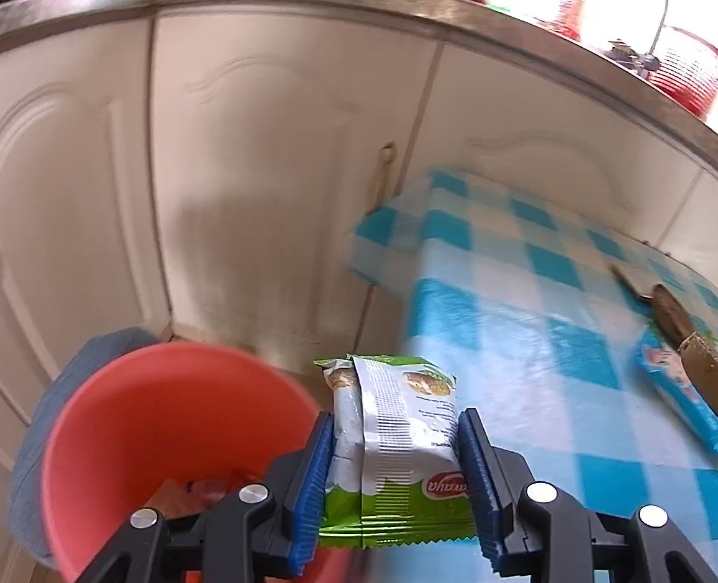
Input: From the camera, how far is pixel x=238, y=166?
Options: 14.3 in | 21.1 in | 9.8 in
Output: 21.1 in
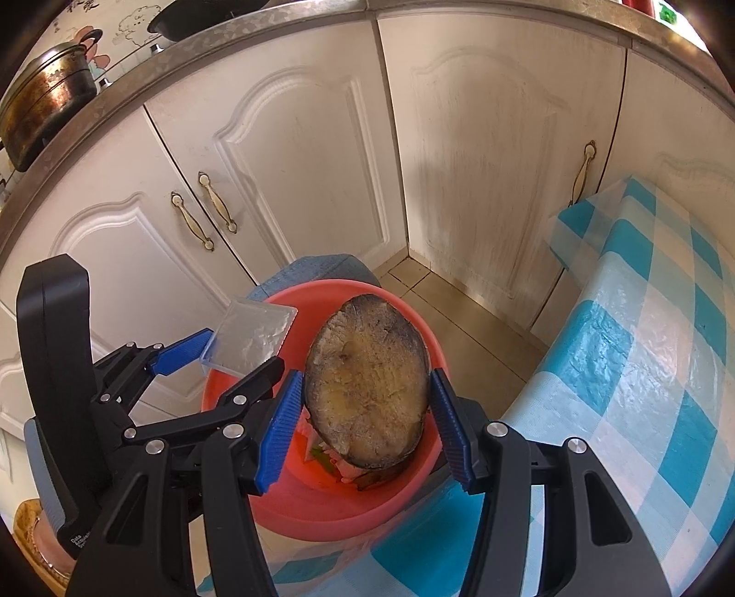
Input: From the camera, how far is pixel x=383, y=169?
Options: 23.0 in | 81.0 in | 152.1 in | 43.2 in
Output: 23.0 in
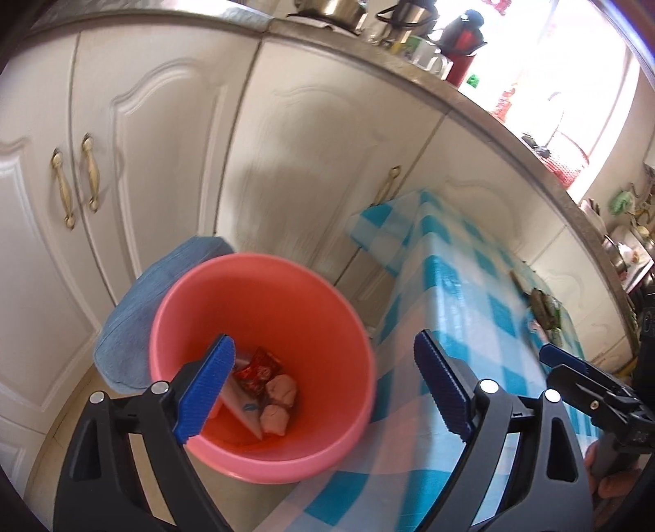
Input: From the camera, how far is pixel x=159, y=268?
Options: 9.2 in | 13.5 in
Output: 9.2 in
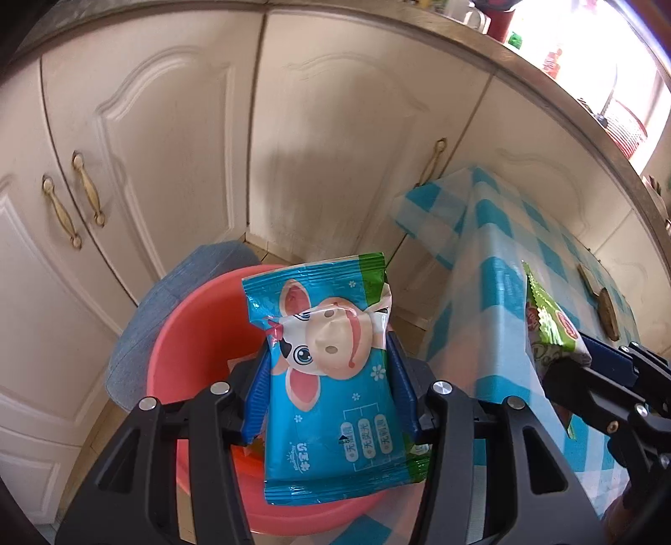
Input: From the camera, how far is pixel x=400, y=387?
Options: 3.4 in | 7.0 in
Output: 3.4 in
